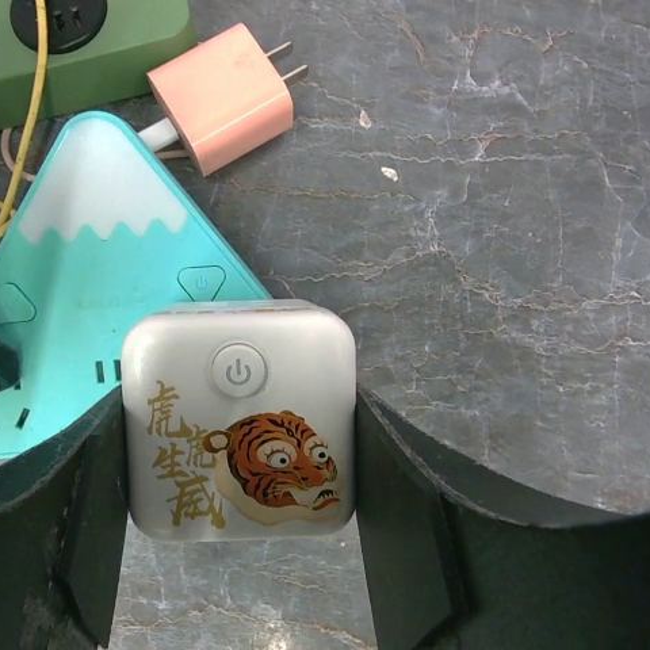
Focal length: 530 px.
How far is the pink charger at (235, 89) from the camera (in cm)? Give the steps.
Actual size ~ 4.3 cm
Opposite edges: (207, 39), (265, 142)
Size in the image = sqrt((265 - 207)**2 + (142 - 39)**2) = 118 px
Depth = focal length * actual size / size in the image = 530 * 4.3 / 118 = 19.3 cm
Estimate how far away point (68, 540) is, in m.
0.063
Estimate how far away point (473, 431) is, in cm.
21.4
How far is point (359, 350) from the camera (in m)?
0.217
